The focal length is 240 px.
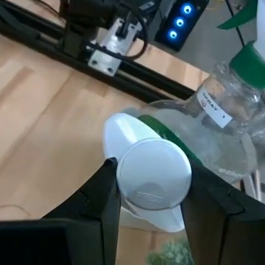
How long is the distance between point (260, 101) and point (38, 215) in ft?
0.870

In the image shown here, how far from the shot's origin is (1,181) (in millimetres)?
290

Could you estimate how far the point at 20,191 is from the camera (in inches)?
11.48

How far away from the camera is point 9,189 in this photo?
0.288 meters

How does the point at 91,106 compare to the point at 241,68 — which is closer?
the point at 241,68

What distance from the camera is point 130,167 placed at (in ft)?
0.284

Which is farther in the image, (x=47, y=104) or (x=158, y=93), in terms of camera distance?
(x=158, y=93)

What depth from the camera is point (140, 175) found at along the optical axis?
0.086 m

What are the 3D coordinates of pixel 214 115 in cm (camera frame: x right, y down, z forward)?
(6.8, -1.4, 19.7)

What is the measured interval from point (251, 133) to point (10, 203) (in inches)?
10.74

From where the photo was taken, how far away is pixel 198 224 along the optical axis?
7.7cm

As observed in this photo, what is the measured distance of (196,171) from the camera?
0.292 ft

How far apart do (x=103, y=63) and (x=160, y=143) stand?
0.381 metres

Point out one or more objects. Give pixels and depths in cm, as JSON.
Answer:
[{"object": "spray bottle", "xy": [263, 87], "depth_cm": 18.1}, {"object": "white-capped bottle", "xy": [149, 175], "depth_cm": 8.6}]

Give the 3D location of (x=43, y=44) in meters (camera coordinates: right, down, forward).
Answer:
(-0.159, -0.158, 0.423)

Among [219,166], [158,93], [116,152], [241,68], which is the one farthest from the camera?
[158,93]

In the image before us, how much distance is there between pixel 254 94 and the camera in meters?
0.185

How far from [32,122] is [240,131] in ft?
0.920
